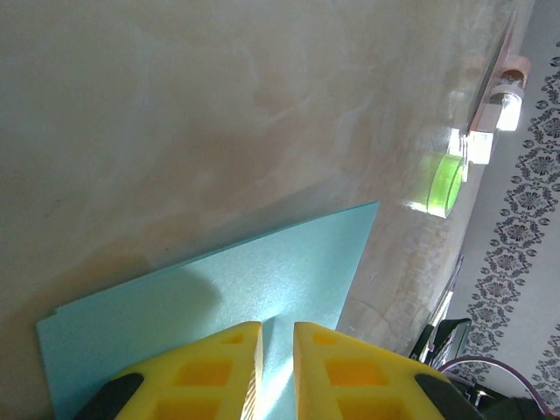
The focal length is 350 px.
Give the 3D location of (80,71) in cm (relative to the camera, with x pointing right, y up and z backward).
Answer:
(-2.6, 1.9, -4.5)

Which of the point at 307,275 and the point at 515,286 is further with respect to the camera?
the point at 515,286

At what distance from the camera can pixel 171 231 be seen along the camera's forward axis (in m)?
0.066

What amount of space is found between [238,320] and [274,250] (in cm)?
2.1

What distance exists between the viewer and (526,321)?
0.606 meters

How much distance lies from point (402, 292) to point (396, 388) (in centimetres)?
22.3

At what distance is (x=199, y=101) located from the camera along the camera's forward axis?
62 millimetres

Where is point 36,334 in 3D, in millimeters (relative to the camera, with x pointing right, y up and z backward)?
(-35, -18, -51)

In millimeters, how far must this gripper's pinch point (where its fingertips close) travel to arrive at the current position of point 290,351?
38

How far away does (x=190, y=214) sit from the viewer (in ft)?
0.224

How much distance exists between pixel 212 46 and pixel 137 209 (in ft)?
0.103

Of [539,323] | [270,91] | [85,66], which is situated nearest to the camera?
[85,66]

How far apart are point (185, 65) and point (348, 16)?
5.8 cm

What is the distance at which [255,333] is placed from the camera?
83 millimetres

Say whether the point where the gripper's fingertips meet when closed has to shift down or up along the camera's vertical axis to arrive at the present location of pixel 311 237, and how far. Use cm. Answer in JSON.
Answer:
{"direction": "up", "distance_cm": 2.6}

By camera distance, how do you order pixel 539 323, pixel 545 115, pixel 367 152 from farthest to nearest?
1. pixel 539 323
2. pixel 545 115
3. pixel 367 152

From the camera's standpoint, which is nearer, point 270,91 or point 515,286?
point 270,91

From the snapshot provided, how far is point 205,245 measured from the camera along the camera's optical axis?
75mm

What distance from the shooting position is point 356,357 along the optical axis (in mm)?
72

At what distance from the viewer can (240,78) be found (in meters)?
0.068

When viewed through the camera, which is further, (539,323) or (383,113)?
(539,323)

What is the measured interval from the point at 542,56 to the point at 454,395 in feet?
2.028

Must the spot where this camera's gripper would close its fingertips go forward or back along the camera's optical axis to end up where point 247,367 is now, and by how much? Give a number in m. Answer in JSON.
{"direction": "back", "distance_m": 0.026}

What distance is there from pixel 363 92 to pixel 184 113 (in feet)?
0.242

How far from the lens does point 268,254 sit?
9.4cm

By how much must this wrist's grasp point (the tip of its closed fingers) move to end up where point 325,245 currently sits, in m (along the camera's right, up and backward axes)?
(0.018, 0.023, -0.030)

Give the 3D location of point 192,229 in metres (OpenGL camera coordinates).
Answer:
(-0.017, -0.003, -0.070)
